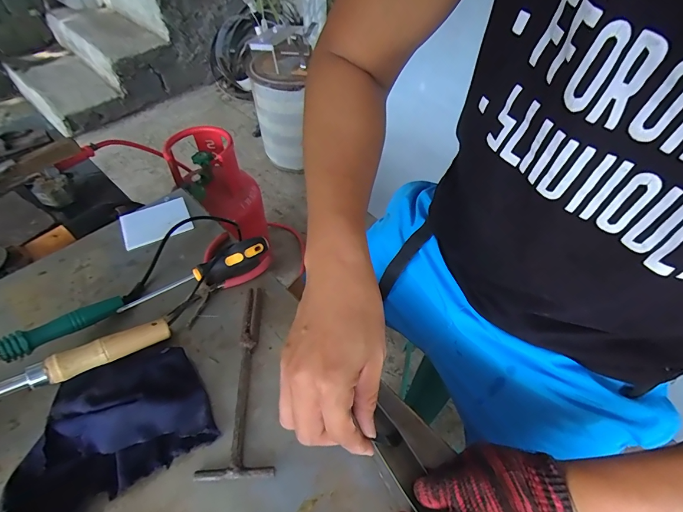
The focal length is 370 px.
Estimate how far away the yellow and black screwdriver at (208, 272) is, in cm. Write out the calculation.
Opposite edges: (117, 313), (268, 244)
Actual span across the view: about 22.9 cm
Span in pixels = sqrt((268 - 117)^2 + (313 - 244)^2) = 166 px
Distance from the camera = focal length * actual span / span in pixels = 370 * 22.9 / 166 = 51.0 cm
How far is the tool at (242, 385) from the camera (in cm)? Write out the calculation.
Opposite edges: (249, 288), (263, 476)
Actual span across the view: about 22.2 cm
Span in pixels = sqrt((263 - 249)^2 + (476 - 288)^2) = 189 px
Distance from the camera = focal length * actual span / span in pixels = 370 * 22.2 / 189 = 43.5 cm
